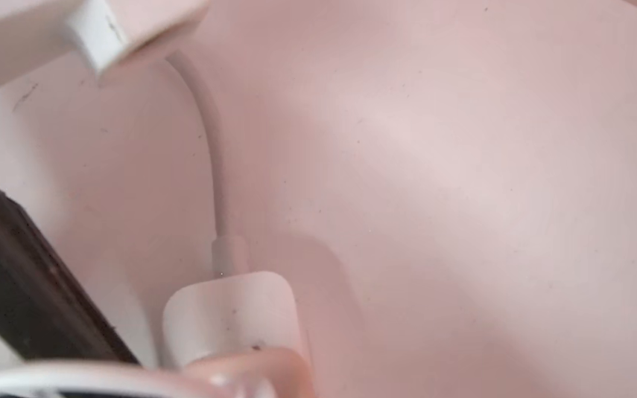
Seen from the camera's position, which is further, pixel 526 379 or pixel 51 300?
pixel 526 379

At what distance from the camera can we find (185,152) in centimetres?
20.4

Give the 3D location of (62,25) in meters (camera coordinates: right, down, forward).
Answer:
(-0.062, -0.039, 0.116)

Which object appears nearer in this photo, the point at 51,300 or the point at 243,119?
the point at 51,300

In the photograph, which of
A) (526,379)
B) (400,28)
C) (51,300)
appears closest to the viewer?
(51,300)

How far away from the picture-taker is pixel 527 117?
0.198m

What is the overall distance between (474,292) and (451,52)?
10.0 centimetres

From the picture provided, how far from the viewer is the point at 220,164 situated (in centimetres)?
19.9

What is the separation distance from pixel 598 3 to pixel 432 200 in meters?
0.113

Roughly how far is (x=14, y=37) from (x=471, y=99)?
159 millimetres

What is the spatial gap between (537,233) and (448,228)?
0.028 meters

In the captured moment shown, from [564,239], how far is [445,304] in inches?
1.76

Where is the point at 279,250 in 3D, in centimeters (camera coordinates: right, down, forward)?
(-1.5, 1.8, 17.8)

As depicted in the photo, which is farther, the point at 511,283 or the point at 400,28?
the point at 400,28

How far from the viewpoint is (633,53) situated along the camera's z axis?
0.209 m

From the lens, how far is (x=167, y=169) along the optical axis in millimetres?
201

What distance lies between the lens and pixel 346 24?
0.232 meters

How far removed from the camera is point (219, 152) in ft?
0.663

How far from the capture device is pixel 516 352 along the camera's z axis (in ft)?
0.510

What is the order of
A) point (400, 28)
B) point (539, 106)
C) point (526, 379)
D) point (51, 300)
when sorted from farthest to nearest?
point (400, 28) > point (539, 106) > point (526, 379) > point (51, 300)

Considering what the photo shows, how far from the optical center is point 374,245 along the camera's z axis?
0.578ft

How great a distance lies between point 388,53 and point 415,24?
0.064 feet

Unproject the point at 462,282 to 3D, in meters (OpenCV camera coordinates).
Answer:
(0.046, 0.026, 0.168)
